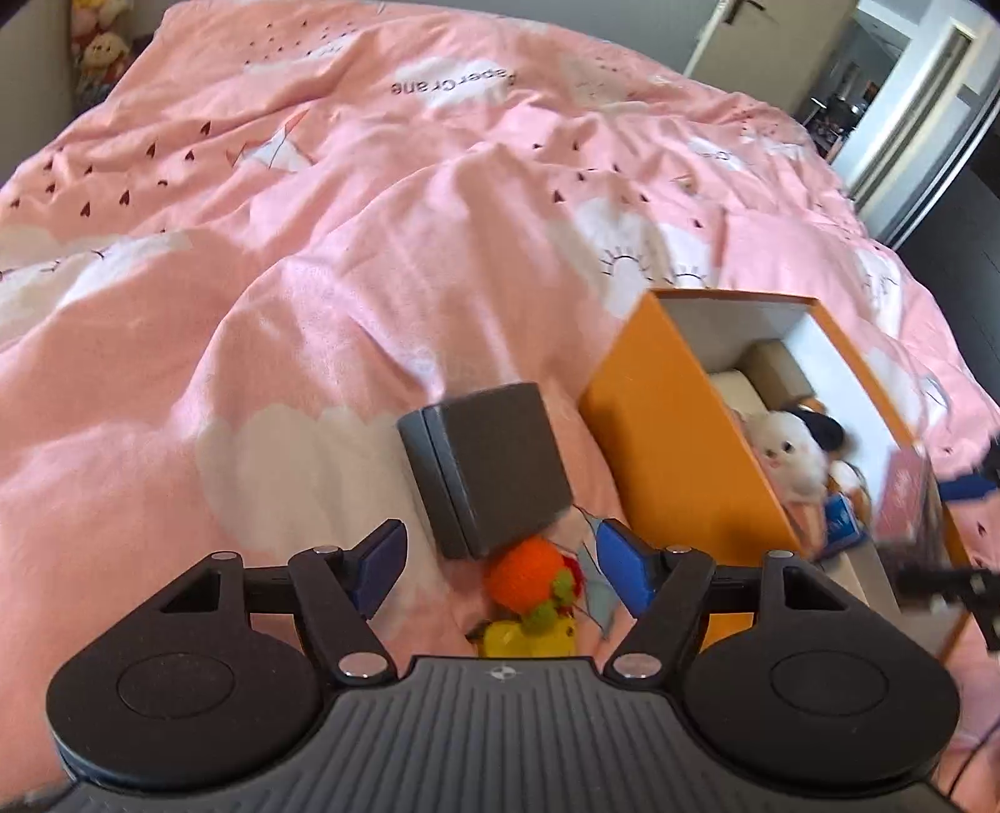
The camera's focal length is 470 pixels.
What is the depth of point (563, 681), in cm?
5.7
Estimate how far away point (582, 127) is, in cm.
52.5
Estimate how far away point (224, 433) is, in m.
0.16
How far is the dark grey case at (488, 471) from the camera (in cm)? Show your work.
Actual size ≈ 7.3 cm
Edges: (464, 396), (512, 543)
Size in the image = sqrt((512 - 464)^2 + (543 - 396)^2) = 155 px
Distance = focal length * actual size / size in the image = 470 * 7.3 / 155 = 22.1 cm
